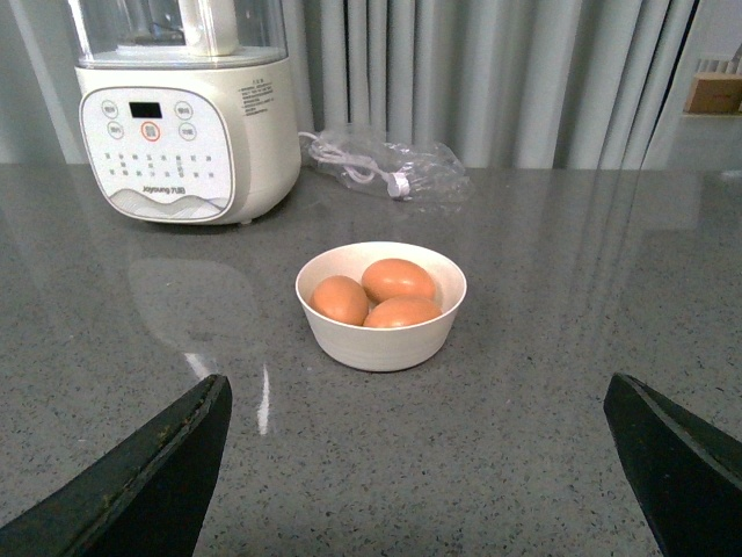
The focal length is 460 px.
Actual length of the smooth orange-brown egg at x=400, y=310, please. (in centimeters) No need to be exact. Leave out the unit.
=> 5
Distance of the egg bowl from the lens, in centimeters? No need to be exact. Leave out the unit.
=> 28
